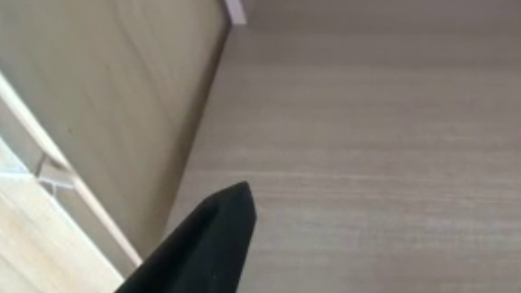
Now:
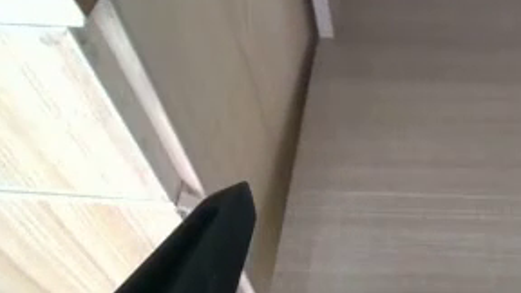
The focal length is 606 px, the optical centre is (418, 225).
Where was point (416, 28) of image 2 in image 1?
[330, 15]
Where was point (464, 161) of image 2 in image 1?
[360, 144]
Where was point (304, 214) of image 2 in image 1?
[198, 193]
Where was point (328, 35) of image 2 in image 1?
[240, 21]
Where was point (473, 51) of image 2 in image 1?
[382, 38]
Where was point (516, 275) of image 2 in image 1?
[397, 252]
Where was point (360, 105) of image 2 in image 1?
[265, 90]
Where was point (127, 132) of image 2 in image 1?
out of view
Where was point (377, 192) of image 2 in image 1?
[271, 173]
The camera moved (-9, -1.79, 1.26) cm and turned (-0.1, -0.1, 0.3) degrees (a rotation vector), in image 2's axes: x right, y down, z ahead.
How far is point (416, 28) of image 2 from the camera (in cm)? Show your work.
In image 1: (330, 15)
Lens distortion: small
Without the rotation = (330, 15) rotated by (0.1, 0.1, -0.3) degrees = (330, 14)
Parallax in x = 330 - 416 = -86 px
Pixels from centre = 330 - 418 = -88 px
Depth = (focal length × move right - pixels from centre × move ahead) / parallax = (606 × (-9) - (-88) × 1.26) / (-86) = (-5454 - (-110.88)) / (-86) = -5343.12 / (-86) = 62.1 cm
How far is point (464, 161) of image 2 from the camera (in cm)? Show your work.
In image 1: (360, 144)
Lens distortion: small
Without the rotation = (360, 144) rotated by (0.1, 0.1, -0.3) degrees = (361, 143)
Parallax in x = 361 - 464 = -103 px
Pixels from centre = 361 - 418 = -57 px
Depth = (focal length × move right - pixels from centre × move ahead) / parallax = (606 × (-9) - (-57) × 1.26) / (-103) = (-5454 - (-71.82)) / (-103) = -5382.18 / (-103) = 52.3 cm
